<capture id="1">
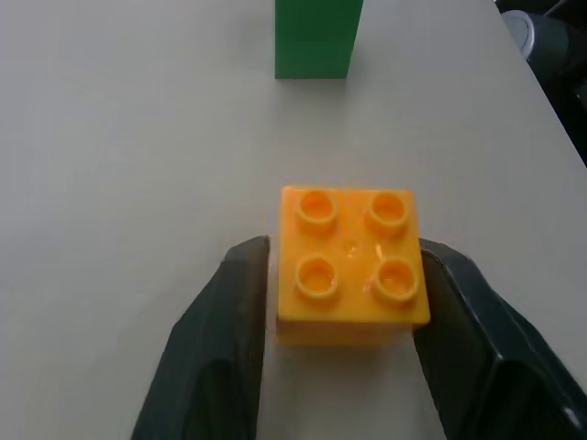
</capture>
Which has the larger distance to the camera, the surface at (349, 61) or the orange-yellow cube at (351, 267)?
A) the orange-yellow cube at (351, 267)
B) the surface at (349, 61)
B
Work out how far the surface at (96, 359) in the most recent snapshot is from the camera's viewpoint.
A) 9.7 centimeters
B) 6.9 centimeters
A
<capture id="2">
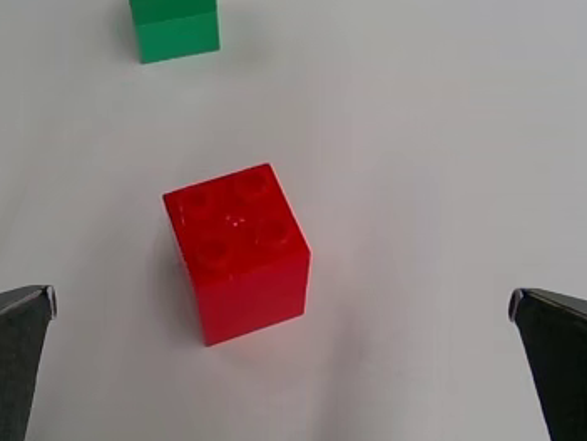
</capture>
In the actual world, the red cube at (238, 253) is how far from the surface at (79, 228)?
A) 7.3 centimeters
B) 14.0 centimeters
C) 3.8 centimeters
A
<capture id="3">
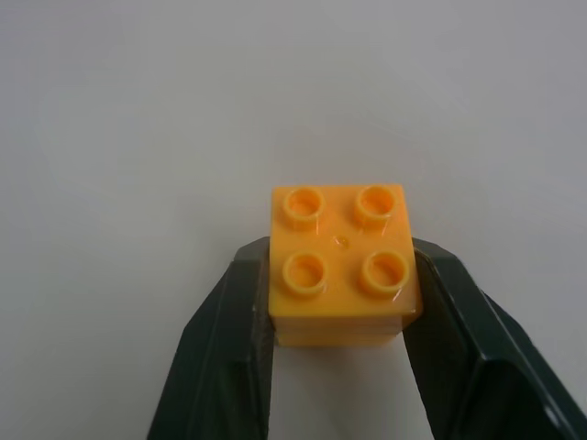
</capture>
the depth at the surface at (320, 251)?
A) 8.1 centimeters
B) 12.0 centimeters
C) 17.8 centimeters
A
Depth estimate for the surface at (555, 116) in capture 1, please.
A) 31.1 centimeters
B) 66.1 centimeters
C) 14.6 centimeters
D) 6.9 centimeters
C
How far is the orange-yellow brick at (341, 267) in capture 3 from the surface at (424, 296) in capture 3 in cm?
1.8 centimeters
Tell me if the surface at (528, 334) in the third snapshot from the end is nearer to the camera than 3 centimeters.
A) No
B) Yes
A
